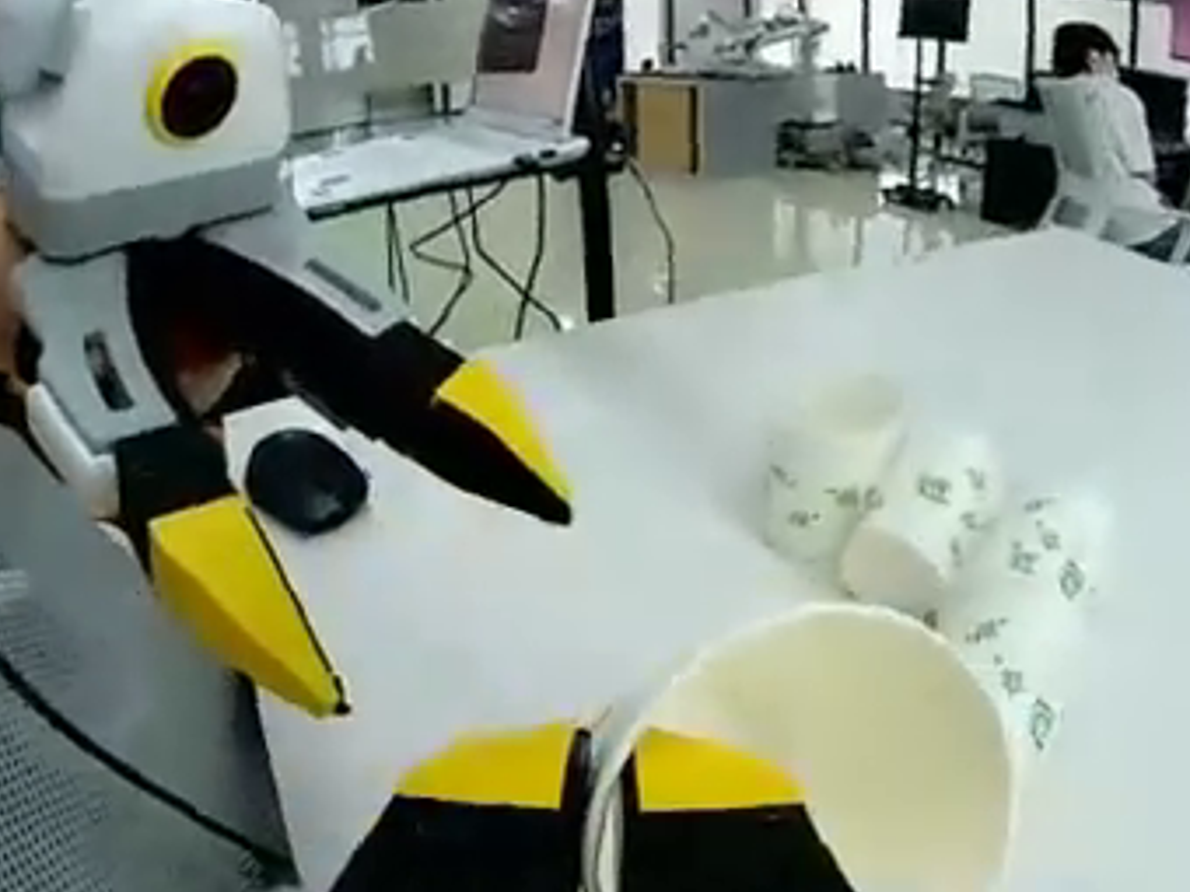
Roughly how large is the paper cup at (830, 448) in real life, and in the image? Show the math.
Actual size: about 9.9 cm
Edge pixels: (777, 548), (869, 378)
Size in the image = sqrt((869 - 777)^2 + (548 - 378)^2) = 193 px
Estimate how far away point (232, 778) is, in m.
0.238
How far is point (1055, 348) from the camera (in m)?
0.596
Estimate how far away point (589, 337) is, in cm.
64.9
